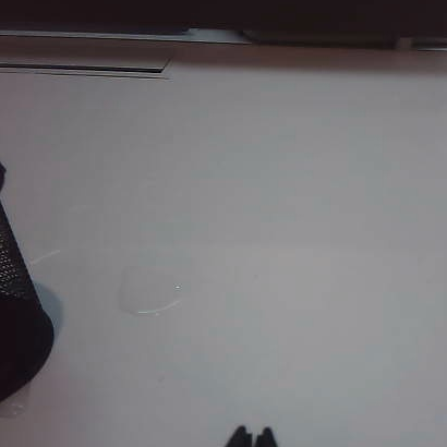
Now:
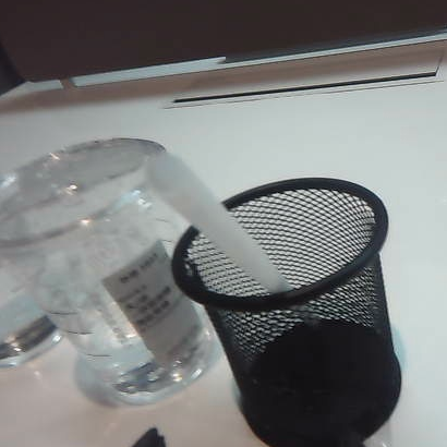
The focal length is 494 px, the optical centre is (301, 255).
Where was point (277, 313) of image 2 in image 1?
out of view
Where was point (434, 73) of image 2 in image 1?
[160, 70]
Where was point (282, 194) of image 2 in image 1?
out of view
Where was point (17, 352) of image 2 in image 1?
out of view
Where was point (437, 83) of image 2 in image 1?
[161, 80]
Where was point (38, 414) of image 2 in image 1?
out of view
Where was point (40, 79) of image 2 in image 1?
out of view
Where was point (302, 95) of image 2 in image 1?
[21, 73]
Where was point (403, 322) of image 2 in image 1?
[69, 293]
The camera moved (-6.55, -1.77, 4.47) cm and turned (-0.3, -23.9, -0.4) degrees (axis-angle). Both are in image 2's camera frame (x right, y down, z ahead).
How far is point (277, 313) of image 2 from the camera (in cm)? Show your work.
Match in image 1: out of view, so can't triangulate
Depth ≈ 18.0 cm
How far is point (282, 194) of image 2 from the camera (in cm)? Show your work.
Match in image 1: out of view, so can't triangulate
Depth ≈ 24.3 cm
